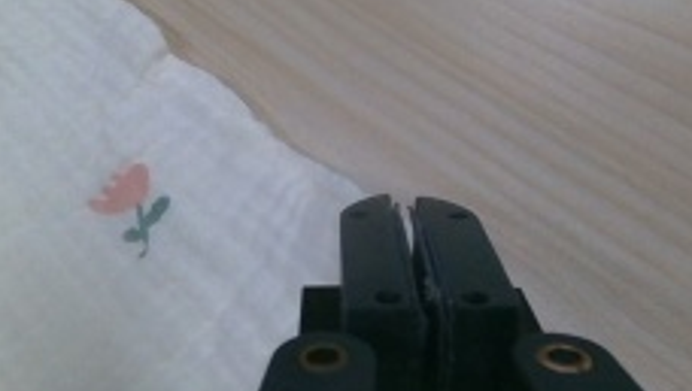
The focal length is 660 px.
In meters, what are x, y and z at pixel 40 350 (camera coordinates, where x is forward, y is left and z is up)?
(0.145, 0.068, -0.034)

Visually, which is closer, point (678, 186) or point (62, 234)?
point (678, 186)

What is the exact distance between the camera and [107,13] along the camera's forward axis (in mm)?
214

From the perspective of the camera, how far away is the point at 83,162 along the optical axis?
0.177 metres

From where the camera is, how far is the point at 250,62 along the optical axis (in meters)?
0.185

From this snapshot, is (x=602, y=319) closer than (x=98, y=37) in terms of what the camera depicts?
Yes

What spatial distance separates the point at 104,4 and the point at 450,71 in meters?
0.120

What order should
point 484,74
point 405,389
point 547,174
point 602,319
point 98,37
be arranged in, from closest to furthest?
point 405,389
point 602,319
point 547,174
point 484,74
point 98,37

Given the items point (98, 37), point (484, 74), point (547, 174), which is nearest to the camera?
point (547, 174)

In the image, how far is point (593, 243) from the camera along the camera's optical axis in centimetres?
13.2

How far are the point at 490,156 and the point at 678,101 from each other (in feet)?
0.142

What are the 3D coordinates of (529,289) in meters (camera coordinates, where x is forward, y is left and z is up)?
(0.129, -0.036, -0.019)

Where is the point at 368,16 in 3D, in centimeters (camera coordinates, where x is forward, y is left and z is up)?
(18.5, -0.6, 5.0)

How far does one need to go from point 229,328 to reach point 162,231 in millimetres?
33

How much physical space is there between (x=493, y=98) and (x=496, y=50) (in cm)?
1.7

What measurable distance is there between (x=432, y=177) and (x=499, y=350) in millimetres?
78

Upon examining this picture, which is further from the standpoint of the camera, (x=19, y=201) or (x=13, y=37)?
(x=13, y=37)

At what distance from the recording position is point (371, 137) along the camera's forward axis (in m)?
0.160

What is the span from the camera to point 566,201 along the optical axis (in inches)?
5.47

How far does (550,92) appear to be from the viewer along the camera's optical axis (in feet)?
0.512

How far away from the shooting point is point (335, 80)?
0.570ft

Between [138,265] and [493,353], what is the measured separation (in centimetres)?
10.1

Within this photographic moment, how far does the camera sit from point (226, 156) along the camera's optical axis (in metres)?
0.167
